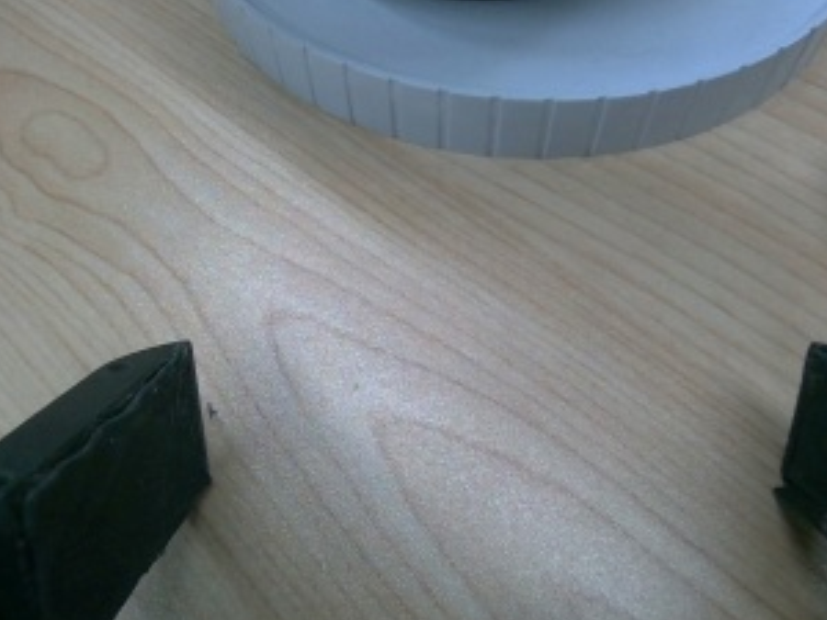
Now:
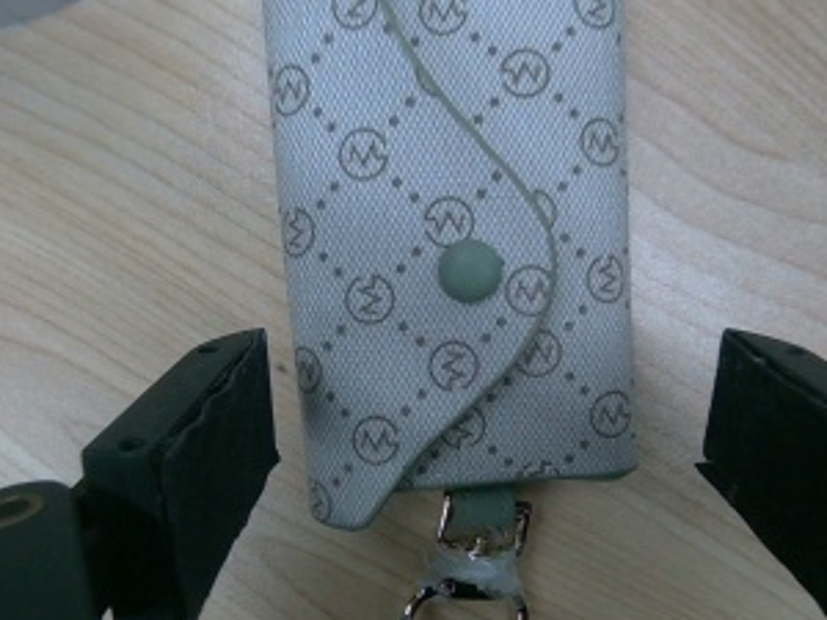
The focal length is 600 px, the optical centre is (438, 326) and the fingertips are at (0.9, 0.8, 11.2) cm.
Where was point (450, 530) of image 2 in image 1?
out of view
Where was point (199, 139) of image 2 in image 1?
[767, 277]
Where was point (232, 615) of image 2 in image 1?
out of view
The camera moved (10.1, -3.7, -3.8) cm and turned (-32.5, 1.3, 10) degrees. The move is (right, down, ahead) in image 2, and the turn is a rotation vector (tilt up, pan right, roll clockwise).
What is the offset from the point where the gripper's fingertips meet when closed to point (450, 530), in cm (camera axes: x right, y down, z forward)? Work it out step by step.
Same point in image 1: out of view, so can't triangulate
Depth ≈ 12.3 cm
Right of the camera = (x − centre x) × depth ÷ focal length = (450 − 438) × 12.3 ÷ 600 = 0.2 cm
Down from the camera = (y − centre y) × depth ÷ focal length = (530 − 326) × 12.3 ÷ 600 = 4.2 cm
From the fingertips = (right, down, depth) − fingertips = (0.2, 4.2, 12.3) − (0.9, 0.8, 11.2) = (-0.7, 3.4, 1.1) cm
Would closing now pinch that exact spot? no
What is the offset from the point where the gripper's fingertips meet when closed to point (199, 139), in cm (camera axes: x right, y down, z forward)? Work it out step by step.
Same point in image 1: (767, 277)
Lens distortion: small
Corrected for the turn = (767, 277) rotated by (32.5, -1.3, -10) degrees = (788, -204)
Disparity in x = 788 − 199 = 589 px
Pixels from centre = 788 − 438 = 350 px
Depth = (focal length × move right − pixels from centre × move ahead) ÷ disparity = (600 × 10.1 − 350 × (-3.8)) ÷ 589 = (6060 − (-1330)) ÷ 589 = 7390 ÷ 589 = 12.5 cm
Right of the camera = (x − centre x) × depth ÷ focal length = (199 − 438) × 12.5 ÷ 600 = -5.0 cm
Down from the camera = (y − centre y) × depth ÷ focal length = (139 − 326) × 12.5 ÷ 600 = -3.9 cm
From the fingertips = (right, down, depth) − fingertips = (-5.0, -3.9, 12.5) − (0.9, 0.8, 11.2) = (-5.9, -4.7, 1.3) cm
Would closing now pinch that exact spot? no
